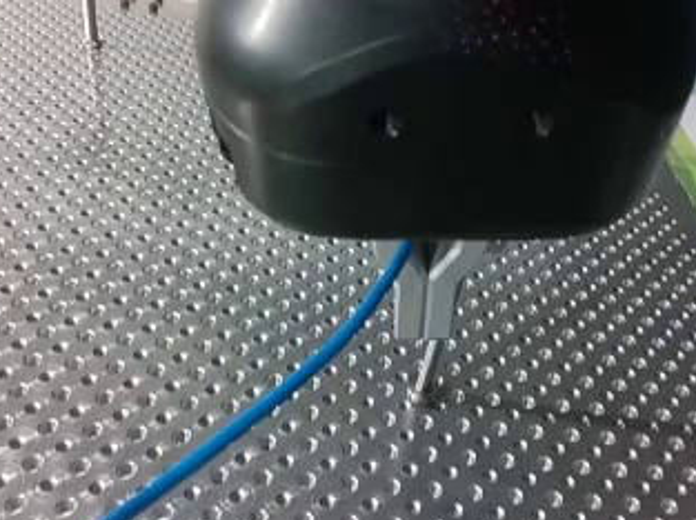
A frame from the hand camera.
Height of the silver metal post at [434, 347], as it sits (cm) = 4
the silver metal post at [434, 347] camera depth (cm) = 34
